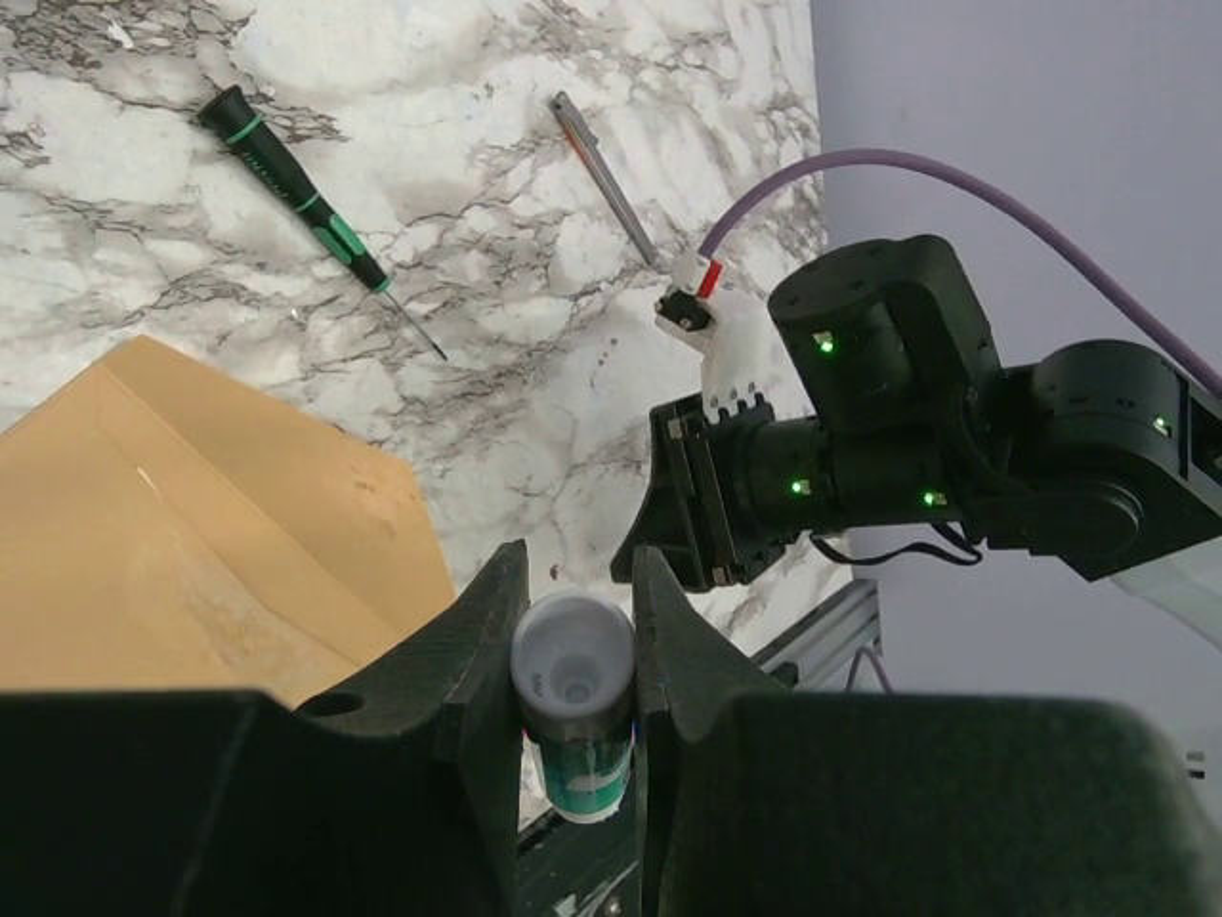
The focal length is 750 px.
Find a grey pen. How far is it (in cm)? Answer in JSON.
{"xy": [566, 113], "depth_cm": 45.1}
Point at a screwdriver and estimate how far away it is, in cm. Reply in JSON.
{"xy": [226, 115], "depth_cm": 28.9}
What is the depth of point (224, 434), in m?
0.301
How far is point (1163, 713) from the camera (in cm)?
69.3
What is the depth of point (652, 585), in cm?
11.6
